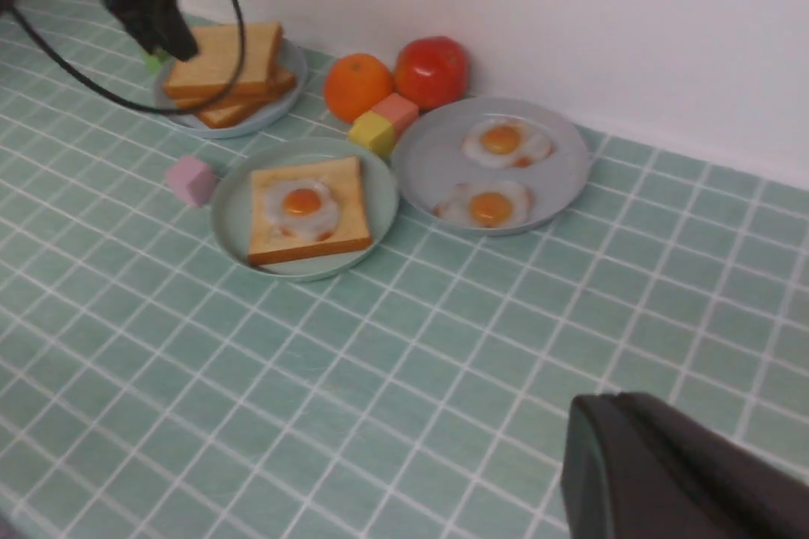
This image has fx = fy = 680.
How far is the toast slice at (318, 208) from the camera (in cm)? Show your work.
Real span ≈ 10.9 cm
Edges: (252, 219), (364, 202)
Apparent span = √((364 - 252)² + (219 - 202)²) = 113 px
Distance from the camera = focal length · real span / apparent span = 680 · 10.9 / 113 = 65.6 cm
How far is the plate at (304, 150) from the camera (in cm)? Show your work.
Real span ≈ 18.4 cm
Edges: (214, 234), (396, 186)
Apparent span = √((396 - 214)² + (234 - 186)²) = 188 px
Distance from the camera = focal length · real span / apparent span = 680 · 18.4 / 188 = 66.6 cm
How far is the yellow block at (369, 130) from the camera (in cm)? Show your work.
Real span ≈ 4.7 cm
Edges: (354, 122), (395, 143)
Apparent span = √((395 - 354)² + (143 - 122)²) = 46 px
Distance from the camera = focal length · real span / apparent span = 680 · 4.7 / 46 = 69.5 cm
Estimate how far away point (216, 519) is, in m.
0.503
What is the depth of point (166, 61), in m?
0.851
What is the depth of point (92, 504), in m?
0.524
